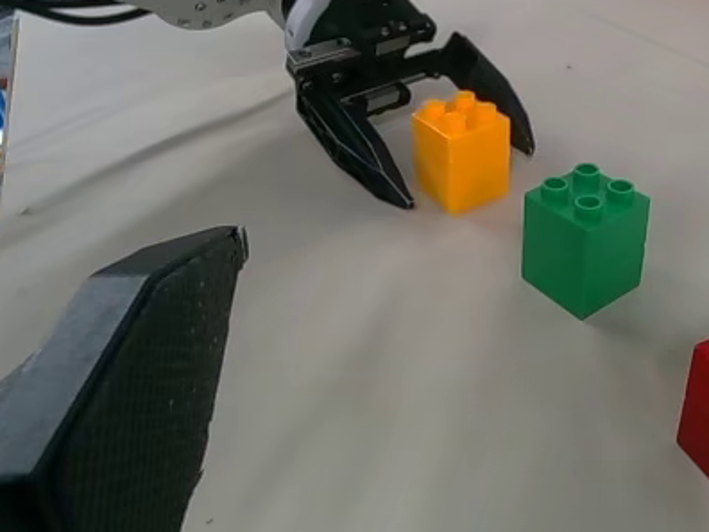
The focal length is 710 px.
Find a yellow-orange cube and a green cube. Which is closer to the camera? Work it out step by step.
Yellow-orange cube: at (461, 133), depth ≈ 29.0 cm
Green cube: at (584, 219), depth ≈ 23.5 cm
Compare the depths: 23.5 < 29.0
Closer to the camera: green cube
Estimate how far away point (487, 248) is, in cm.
28.6
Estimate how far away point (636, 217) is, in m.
0.243
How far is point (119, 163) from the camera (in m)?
0.354
